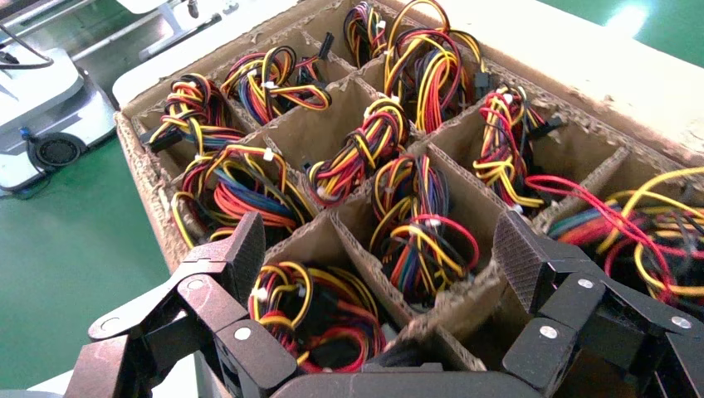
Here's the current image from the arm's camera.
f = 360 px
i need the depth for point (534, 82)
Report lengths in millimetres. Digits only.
252
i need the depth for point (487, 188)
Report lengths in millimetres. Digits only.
219
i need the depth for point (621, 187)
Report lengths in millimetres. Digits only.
227
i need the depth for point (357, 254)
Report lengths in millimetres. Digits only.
215
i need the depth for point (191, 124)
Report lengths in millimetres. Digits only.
251
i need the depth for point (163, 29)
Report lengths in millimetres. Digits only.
2035
